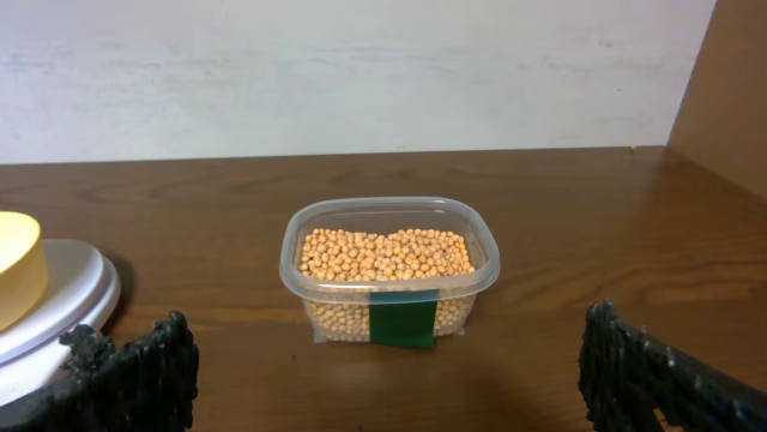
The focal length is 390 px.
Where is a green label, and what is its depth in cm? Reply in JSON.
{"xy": [400, 319], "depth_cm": 27.5}
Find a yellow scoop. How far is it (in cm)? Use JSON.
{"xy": [22, 257], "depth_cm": 25.5}
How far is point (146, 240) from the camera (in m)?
0.422
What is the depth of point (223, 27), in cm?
50.9
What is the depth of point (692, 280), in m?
0.359
